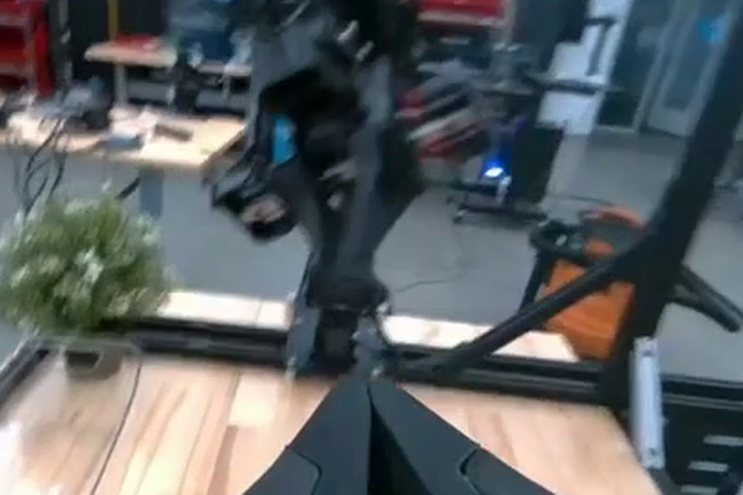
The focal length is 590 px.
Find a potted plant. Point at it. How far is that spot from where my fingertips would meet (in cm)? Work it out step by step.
Where the fingertips would meet: pixel (368, 407), depth ≈ 11.0 cm
Potted plant: pixel (78, 279), depth ≈ 59.6 cm
Forward = object depth - fingertip depth = 59.6 - 11.0 = 48.6 cm
Right of the fingertips ≈ -25.0 cm
Down from the fingertips ≈ -4.6 cm
Straight-line distance = sqrt(forward^2 + right^2 + down^2) = sqrt(48.6^2 + (-25.0)^2 + (-4.6)^2) = 54.8 cm
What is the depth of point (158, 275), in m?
0.666
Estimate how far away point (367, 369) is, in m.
0.743
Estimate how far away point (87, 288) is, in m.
0.598
